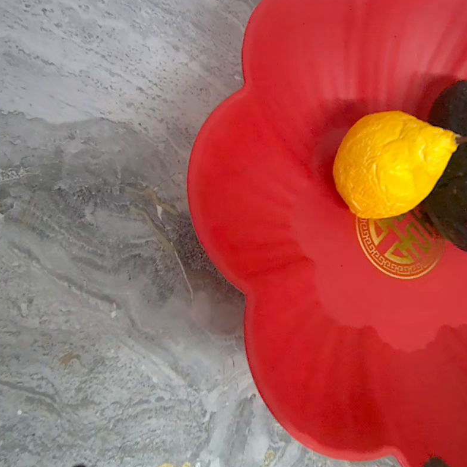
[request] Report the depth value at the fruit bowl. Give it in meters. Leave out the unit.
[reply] 0.229
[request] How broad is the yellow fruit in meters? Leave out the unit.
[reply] 0.050
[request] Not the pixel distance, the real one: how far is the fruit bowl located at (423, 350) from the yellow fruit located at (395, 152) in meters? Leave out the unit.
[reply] 0.109
